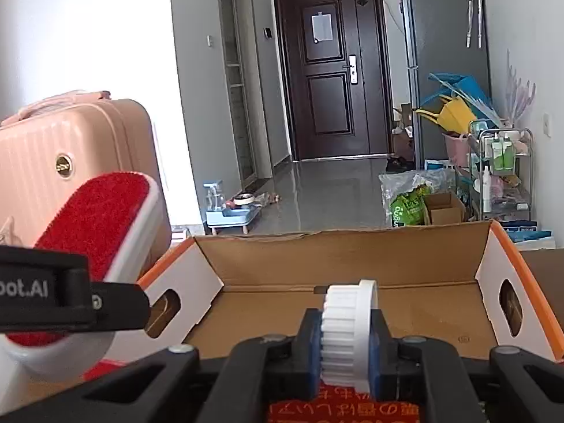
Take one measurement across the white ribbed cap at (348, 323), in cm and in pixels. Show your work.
Real span ≈ 3.1 cm
Endpoints: (343, 386), (351, 286)
Apparent span = sqrt((351 - 343)^2 + (386 - 286)^2) = 100 px
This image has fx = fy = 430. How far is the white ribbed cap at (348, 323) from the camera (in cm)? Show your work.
Distance = focal length * real span / apparent span = 430 * 3.1 / 100 = 13.3 cm
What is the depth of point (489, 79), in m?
2.708
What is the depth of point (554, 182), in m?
1.567
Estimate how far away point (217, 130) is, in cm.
315.5
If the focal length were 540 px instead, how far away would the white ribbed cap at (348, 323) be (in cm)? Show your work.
Distance = focal length * real span / apparent span = 540 * 3.1 / 100 = 16.7 cm
